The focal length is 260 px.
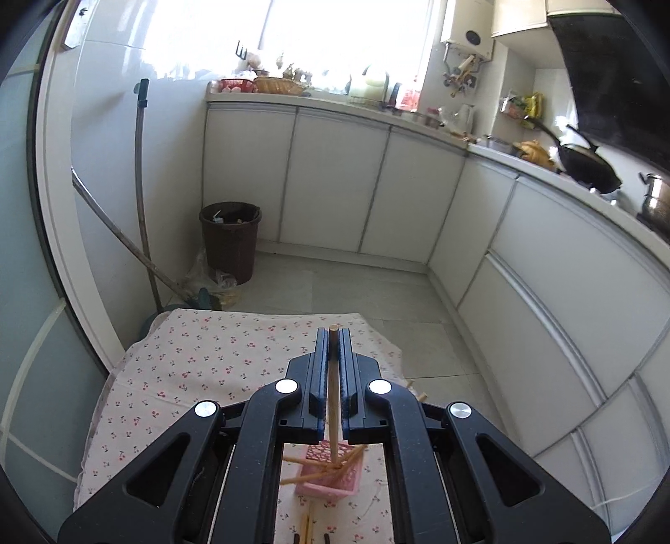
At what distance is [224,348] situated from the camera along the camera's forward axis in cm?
48.2

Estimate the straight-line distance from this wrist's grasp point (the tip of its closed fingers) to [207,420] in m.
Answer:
0.081

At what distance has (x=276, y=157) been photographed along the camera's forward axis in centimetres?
102.2

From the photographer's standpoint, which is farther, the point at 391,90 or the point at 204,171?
the point at 391,90

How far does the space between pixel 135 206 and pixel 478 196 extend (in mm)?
1273

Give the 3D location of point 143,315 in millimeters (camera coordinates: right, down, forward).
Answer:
(-637, 140, 680)

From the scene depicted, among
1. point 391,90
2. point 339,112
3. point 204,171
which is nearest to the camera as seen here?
point 339,112

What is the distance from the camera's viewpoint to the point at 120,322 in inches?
21.38

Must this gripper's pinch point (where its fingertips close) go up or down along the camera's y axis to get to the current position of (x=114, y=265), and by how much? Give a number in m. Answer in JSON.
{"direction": "up", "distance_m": 0.054}

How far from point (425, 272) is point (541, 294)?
2.719 feet

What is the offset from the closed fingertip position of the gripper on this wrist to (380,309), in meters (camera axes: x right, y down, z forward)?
(0.205, 0.125, 1.000)

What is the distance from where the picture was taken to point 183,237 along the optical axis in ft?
3.123

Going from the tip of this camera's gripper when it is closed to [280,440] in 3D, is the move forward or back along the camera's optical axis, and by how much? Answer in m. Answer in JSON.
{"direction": "back", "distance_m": 0.065}

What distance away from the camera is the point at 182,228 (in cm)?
93.2

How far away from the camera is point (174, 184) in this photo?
792 millimetres

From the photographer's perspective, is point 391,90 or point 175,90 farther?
point 391,90

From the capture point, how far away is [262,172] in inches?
41.43

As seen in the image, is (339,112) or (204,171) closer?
(339,112)

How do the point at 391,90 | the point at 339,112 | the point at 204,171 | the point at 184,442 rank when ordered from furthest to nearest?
1. the point at 391,90
2. the point at 204,171
3. the point at 339,112
4. the point at 184,442

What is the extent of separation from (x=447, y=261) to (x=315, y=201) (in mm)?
701

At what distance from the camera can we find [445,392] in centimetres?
79.2

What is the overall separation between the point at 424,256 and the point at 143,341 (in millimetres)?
1334

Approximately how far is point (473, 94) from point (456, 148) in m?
0.771

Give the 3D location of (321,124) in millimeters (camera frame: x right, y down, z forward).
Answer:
(-54, -625, 955)

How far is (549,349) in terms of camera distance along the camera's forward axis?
0.539 m

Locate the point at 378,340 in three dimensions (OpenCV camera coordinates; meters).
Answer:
(0.107, 0.166, 0.617)

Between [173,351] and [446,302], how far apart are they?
3.877 ft
